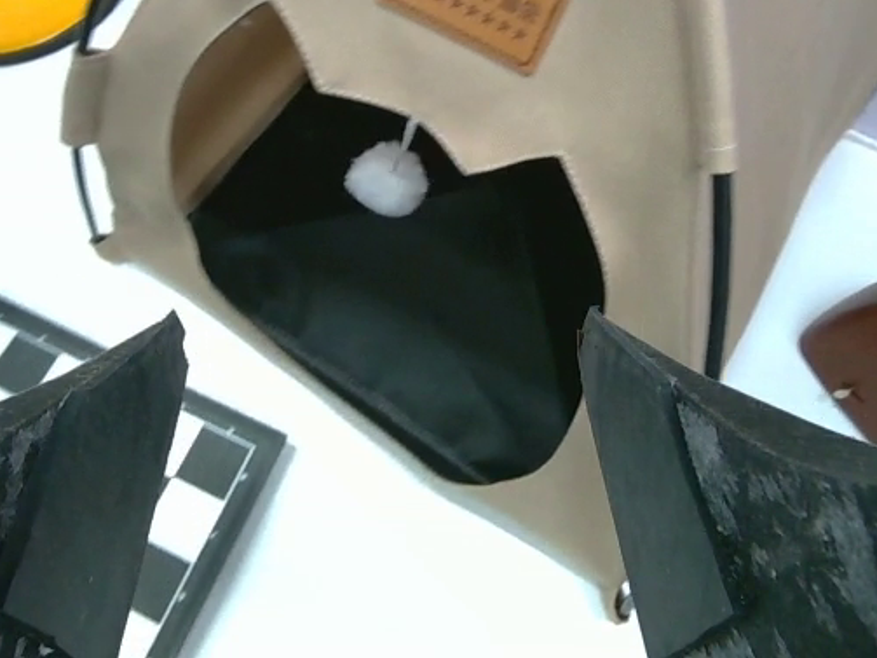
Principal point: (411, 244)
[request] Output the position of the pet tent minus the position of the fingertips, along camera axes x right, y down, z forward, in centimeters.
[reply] [7.3, -7.2, 7.5]
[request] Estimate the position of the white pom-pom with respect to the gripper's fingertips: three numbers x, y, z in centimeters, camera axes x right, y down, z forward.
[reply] [-0.7, -5.3, 21.0]
